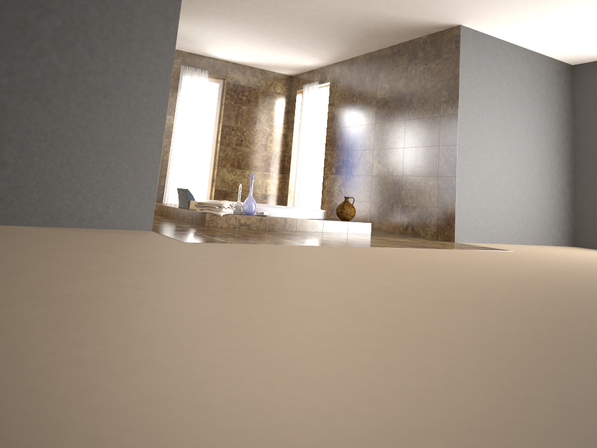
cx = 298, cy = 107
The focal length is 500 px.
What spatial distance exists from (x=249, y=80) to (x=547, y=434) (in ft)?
26.4

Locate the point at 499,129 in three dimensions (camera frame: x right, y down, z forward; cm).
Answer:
(245, 26, 613)

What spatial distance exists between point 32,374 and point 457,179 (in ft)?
17.3

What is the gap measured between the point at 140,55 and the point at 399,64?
385 centimetres

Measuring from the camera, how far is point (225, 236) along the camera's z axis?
3854 millimetres

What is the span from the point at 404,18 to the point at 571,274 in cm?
345

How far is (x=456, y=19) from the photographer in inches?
228

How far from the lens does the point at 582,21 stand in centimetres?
554

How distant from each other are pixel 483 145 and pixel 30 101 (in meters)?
4.74

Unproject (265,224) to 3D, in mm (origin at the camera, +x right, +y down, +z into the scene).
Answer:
(-327, 1160, 5005)

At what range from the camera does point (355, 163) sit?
7199 mm

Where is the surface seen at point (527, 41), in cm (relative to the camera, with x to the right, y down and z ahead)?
(287, -84, 631)

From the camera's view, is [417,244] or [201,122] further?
[201,122]

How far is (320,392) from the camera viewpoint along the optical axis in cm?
91

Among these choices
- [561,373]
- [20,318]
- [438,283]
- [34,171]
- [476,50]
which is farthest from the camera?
[476,50]

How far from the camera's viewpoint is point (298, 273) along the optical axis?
2.31m

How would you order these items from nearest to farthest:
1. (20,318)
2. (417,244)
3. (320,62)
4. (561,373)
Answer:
(561,373)
(20,318)
(417,244)
(320,62)

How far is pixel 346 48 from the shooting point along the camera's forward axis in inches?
285

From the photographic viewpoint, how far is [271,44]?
7369 millimetres

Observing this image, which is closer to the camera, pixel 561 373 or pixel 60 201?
pixel 561 373

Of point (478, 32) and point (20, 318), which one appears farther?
point (478, 32)

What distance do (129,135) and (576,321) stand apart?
3077 mm

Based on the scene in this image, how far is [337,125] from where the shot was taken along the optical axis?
7726mm
